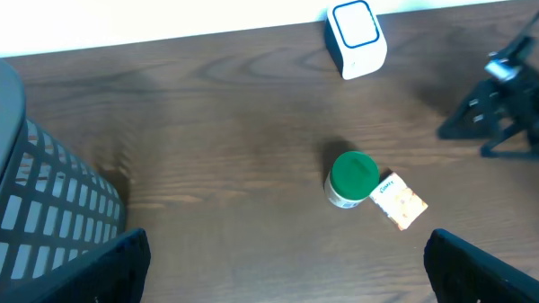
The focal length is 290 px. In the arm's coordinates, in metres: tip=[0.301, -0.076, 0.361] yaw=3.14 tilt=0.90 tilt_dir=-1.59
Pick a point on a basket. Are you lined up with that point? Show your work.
Basket: pixel (60, 209)
Going straight down, the gripper lands at: (277, 271)
Offset right in the image ≈ -0.218 m
Offset up in the image ≈ 0.051 m
Image right, in the arm's axes = (cos(yaw), sin(yaw)) = (cos(3.14), sin(3.14)) = (-1.000, 0.002)
Image up, in the arm's axes = (-sin(yaw), cos(yaw)) = (-0.002, -1.000)
Move = offset right · image right + offset up · image up = -0.218 · (-1.000, 0.002) + 0.051 · (-0.002, -1.000) = (0.218, -0.051) m
Target = tip + move = (0.301, -0.076) + (0.218, -0.051) = (0.519, -0.127) m
Length of the move = √(0.218² + (-0.051)²) = 0.224 m
Lined up (within 0.02 m)? 0.224 ≥ 0.02, so no
